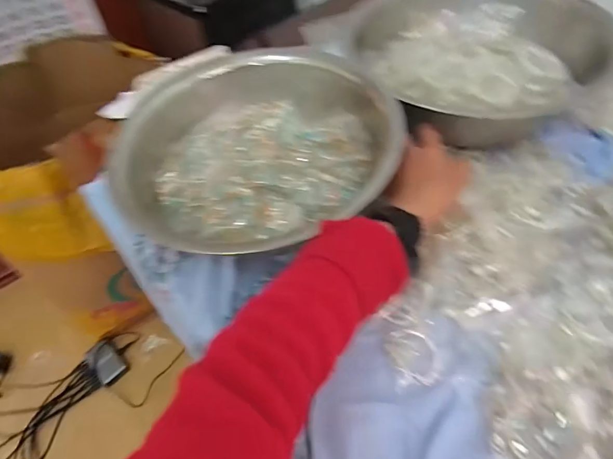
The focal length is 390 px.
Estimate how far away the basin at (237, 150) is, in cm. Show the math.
Edges: (110, 150), (403, 150)
True span ≈ 37.5 cm
Apparent span = 403 - 110 = 293 px
Depth = focal length × true span / apparent span = 390 × 37.5 / 293 = 49.9 cm
